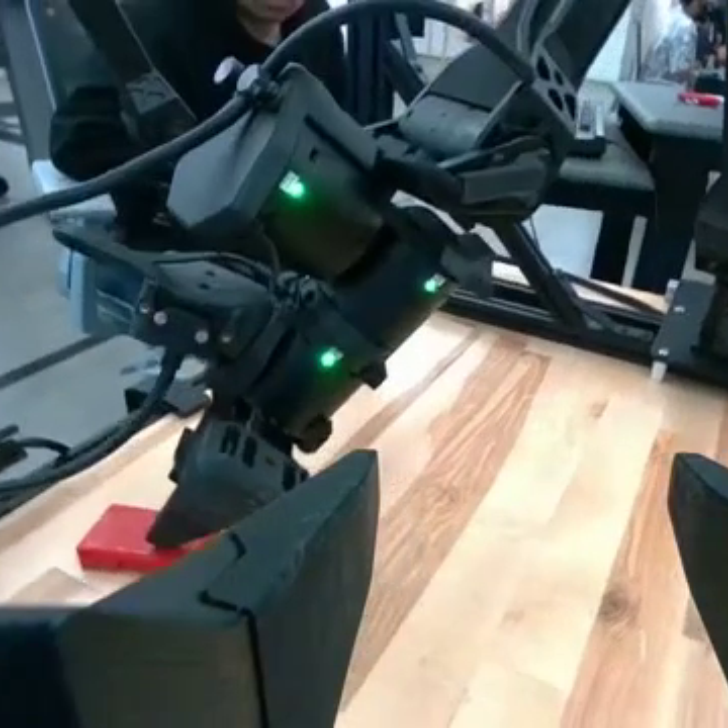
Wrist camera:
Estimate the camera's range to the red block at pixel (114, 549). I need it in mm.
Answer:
approx. 341 millimeters
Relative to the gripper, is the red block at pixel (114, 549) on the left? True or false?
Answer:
true
